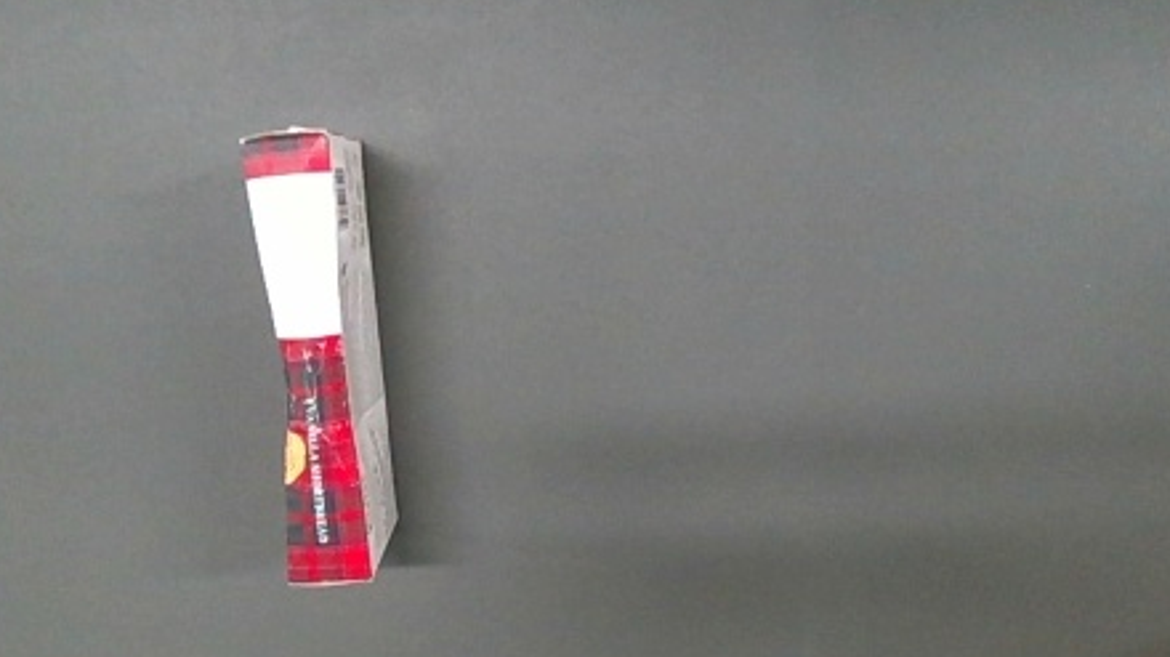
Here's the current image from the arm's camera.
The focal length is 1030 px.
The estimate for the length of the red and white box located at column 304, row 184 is 21.6 cm.
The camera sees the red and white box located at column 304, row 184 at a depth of 44.1 cm.
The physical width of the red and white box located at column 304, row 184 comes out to 4.6 cm.
